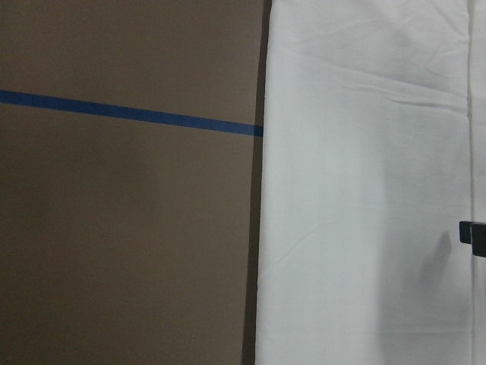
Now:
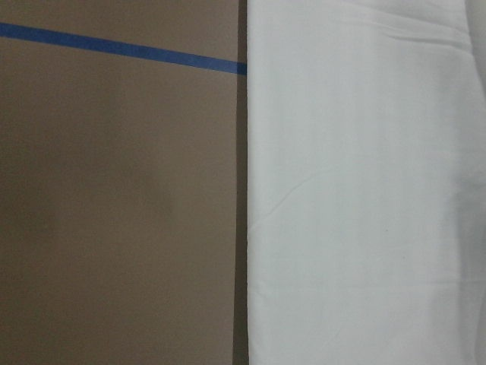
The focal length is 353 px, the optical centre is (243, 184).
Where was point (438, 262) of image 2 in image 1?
[433, 311]
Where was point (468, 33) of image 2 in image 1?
[465, 98]
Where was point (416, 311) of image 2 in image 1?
[412, 357]
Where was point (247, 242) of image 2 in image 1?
[258, 289]
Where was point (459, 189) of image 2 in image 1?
[454, 243]
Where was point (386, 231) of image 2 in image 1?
[386, 281]
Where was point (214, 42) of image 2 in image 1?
[235, 106]
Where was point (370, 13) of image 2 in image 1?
[375, 80]
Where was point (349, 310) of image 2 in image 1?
[349, 355]
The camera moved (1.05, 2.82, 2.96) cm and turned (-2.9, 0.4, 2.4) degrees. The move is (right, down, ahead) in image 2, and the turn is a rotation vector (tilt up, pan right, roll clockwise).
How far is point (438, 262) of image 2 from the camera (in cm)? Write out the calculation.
In image 1: (433, 311)
Lens distortion: small
Corrected for the turn = (433, 311) rotated by (2.9, -0.4, -2.4) degrees = (431, 283)
Shift in y = 283 - 262 = 21 px
Pixels from centre = 283 - 184 = 99 px
Depth = (focal length * move down - pixels from centre * move ahead) / shift = (353 * 2.82 - 99 * 2.96) / 21 = (995.46 - 293.04) / 21 = 702.42 / 21 = 33.4 cm
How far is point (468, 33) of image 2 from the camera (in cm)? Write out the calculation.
In image 1: (465, 98)
Lens distortion: small
Corrected for the turn = (465, 98) rotated by (2.9, -0.4, -2.4) degrees = (461, 70)
Shift in y = 70 - 33 = 37 px
Pixels from centre = 70 - 184 = -114 px
Depth = (focal length * move down - pixels from centre * move ahead) / shift = (353 * 2.82 - (-114) * 2.96) / 37 = (995.46 - (-337.44)) / 37 = 1332.9 / 37 = 36.0 cm
